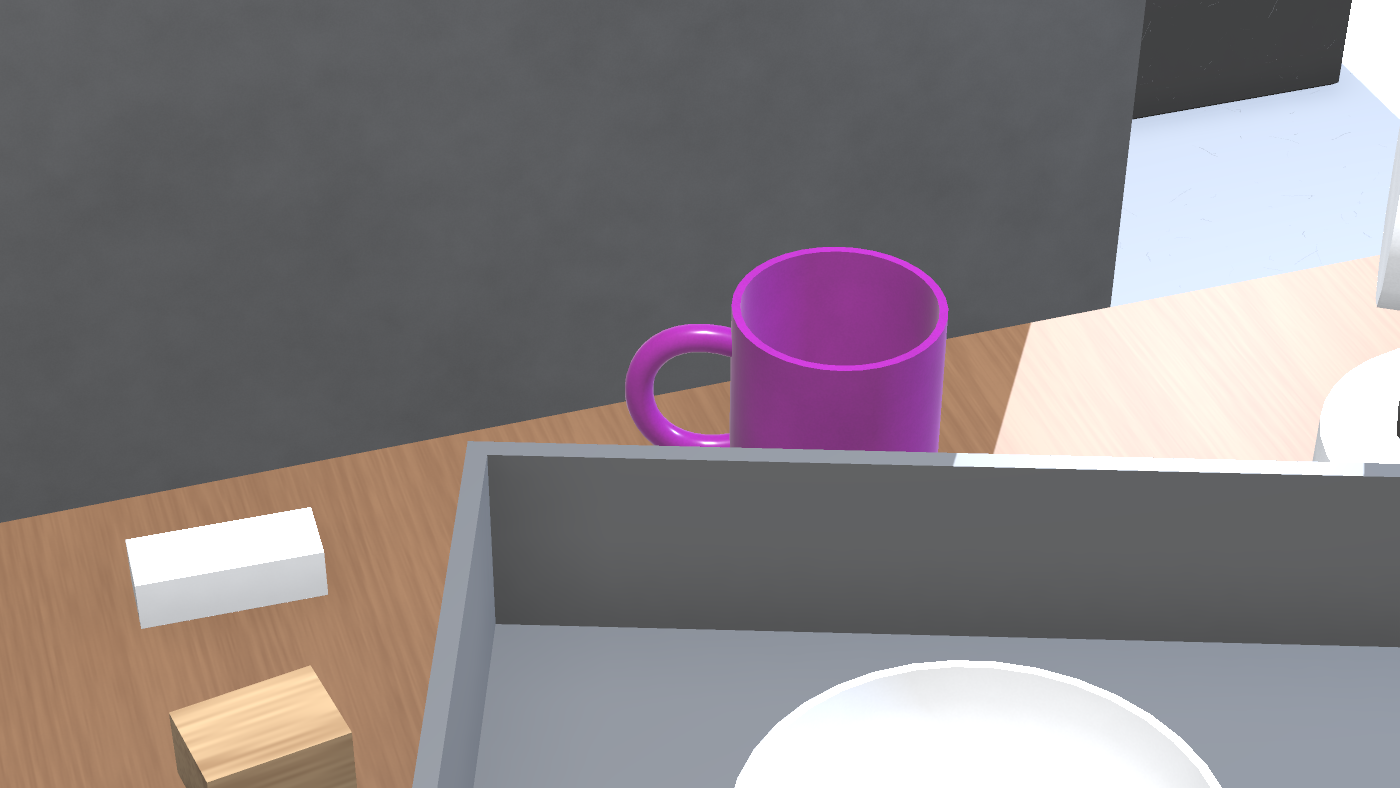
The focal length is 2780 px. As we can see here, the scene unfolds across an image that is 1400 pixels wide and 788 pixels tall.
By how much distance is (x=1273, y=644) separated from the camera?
92.6 centimetres

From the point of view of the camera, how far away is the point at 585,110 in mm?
1367

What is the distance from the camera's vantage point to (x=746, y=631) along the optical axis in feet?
3.05

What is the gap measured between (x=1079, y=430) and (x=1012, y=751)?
0.21 meters

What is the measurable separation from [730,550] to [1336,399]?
0.762 feet

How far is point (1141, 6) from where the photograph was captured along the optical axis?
144.0 cm

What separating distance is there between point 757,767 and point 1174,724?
0.535ft

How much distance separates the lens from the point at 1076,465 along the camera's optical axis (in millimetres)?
887

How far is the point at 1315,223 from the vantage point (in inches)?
101.23

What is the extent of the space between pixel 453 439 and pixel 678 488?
14.9 cm

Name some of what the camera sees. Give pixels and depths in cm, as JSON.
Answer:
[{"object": "mug", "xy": [819, 327], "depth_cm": 99.2}]

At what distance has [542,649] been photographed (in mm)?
922

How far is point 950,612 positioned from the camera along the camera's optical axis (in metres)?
0.92

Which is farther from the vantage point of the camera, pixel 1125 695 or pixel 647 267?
pixel 647 267

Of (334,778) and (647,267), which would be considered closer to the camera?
(334,778)

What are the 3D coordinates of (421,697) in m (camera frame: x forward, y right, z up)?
(0.907, -0.091, -0.099)

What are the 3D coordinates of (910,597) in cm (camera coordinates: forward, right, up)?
(91.9, 7.0, -6.7)

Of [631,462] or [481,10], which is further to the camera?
[481,10]
